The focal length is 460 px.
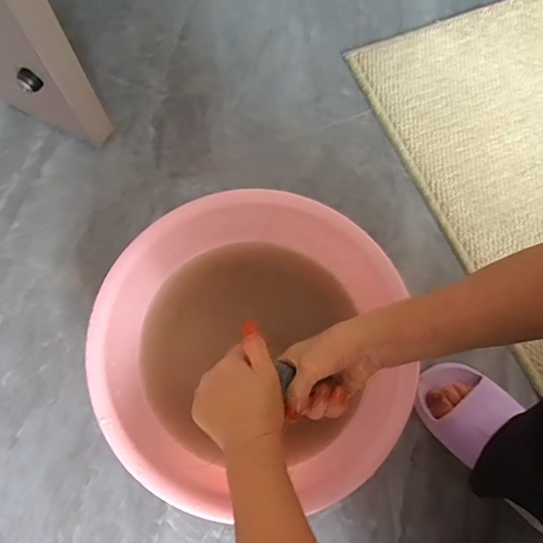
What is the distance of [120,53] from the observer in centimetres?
81.4

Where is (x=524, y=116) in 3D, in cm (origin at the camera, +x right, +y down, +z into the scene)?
(41.5, -25.5, 75.3)

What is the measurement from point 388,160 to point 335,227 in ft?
0.740

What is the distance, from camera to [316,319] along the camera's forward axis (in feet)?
2.105

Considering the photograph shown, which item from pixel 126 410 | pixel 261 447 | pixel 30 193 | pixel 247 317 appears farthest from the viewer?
pixel 30 193

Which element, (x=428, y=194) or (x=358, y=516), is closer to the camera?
(x=358, y=516)

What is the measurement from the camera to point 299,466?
542 millimetres

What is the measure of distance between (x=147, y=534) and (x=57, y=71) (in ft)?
1.866

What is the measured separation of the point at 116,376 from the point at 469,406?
436mm

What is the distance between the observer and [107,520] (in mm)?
554

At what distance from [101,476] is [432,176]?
0.626m

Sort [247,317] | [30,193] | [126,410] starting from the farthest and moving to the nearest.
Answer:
[30,193], [247,317], [126,410]

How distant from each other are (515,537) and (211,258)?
0.515m

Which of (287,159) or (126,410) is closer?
(126,410)

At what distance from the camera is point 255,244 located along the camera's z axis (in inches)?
23.63

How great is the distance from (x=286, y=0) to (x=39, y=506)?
33.82 inches

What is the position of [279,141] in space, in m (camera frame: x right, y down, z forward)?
(0.013, -0.207, 0.733)

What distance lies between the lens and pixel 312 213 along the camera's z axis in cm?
56.8

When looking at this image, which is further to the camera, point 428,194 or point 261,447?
point 428,194

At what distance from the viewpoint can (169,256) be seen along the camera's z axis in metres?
0.570

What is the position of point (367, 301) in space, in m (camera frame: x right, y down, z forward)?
(0.123, 0.039, 0.587)

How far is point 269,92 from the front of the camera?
30.14 inches

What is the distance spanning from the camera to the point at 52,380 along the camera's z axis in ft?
2.012
